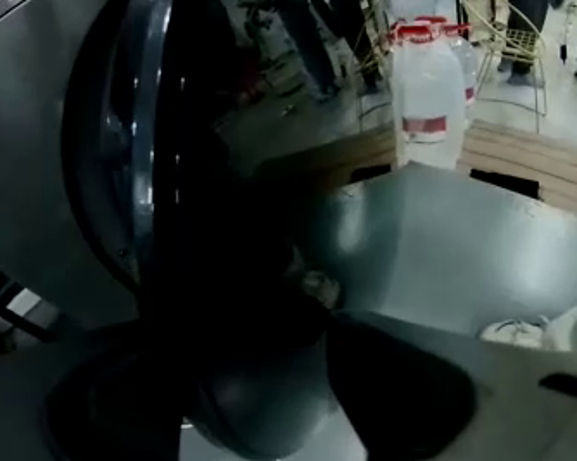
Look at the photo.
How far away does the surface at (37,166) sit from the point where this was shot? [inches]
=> That's 5.1 inches.
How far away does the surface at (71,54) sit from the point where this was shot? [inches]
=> That's 4.4 inches.
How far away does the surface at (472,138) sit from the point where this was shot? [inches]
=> That's 40.3 inches.
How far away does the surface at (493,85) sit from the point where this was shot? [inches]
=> That's 57.3 inches.
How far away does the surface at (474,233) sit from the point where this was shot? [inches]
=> That's 25.4 inches.
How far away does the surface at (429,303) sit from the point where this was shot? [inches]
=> That's 23.0 inches.
